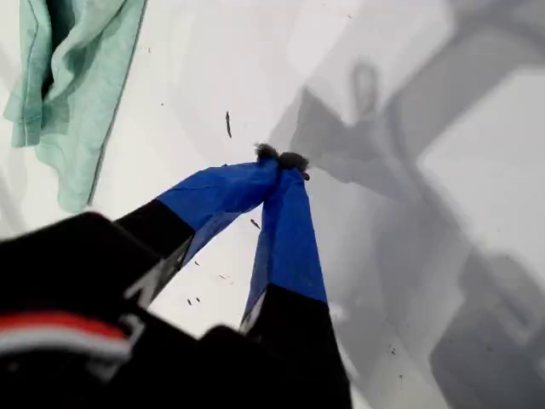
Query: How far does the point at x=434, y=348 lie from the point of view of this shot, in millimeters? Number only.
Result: 160
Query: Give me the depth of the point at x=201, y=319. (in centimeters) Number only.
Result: 26.1
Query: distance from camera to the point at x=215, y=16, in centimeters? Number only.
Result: 18.2
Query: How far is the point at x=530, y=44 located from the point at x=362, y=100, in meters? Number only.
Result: 0.052
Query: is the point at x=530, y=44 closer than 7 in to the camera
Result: yes
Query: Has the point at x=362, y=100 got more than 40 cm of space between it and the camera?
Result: no
